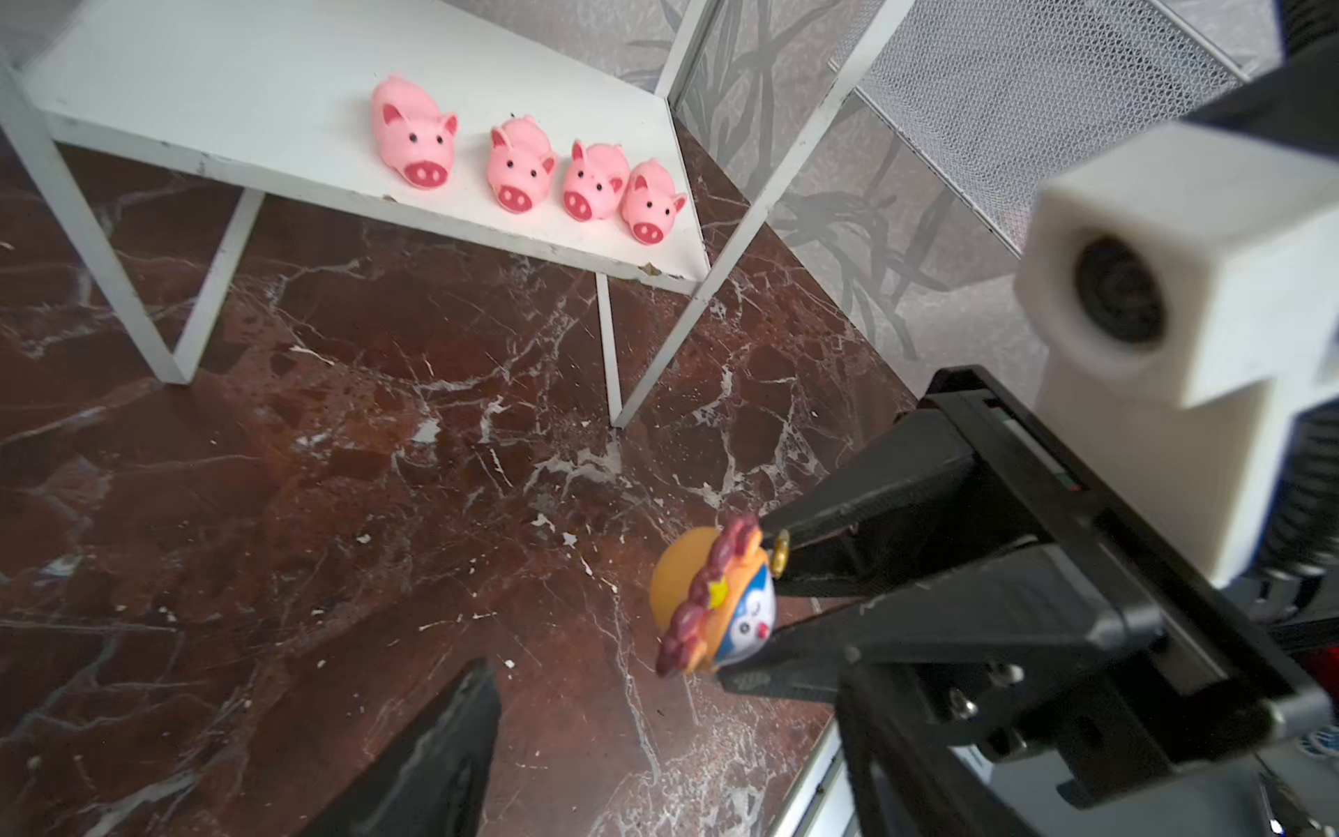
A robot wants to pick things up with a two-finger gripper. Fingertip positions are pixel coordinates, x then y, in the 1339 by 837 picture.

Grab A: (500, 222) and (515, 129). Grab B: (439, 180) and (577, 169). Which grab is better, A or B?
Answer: A

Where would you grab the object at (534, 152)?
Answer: [[476, 218], [555, 146]]

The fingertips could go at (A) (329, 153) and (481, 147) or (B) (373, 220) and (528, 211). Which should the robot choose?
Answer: A

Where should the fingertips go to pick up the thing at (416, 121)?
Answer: [[356, 158], [458, 142]]

